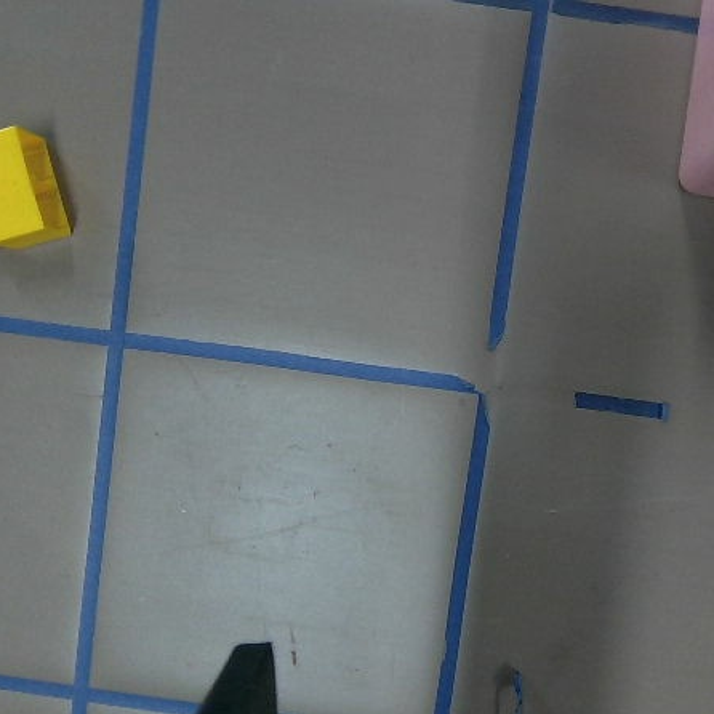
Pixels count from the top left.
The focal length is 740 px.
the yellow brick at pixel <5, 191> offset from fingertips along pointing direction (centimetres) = 29.7
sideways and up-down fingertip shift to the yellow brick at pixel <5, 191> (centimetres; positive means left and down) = (27.9, -14.2)
